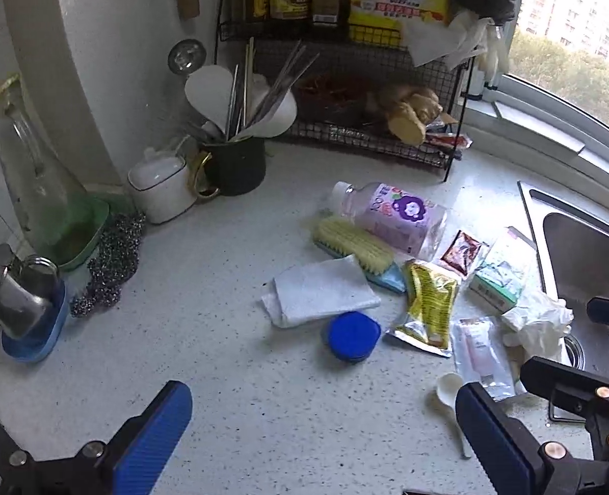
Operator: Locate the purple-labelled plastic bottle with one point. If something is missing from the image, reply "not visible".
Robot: [393, 214]
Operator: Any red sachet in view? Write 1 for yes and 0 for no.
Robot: 1
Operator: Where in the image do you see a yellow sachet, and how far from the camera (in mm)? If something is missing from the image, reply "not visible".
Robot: [428, 303], 283 mm
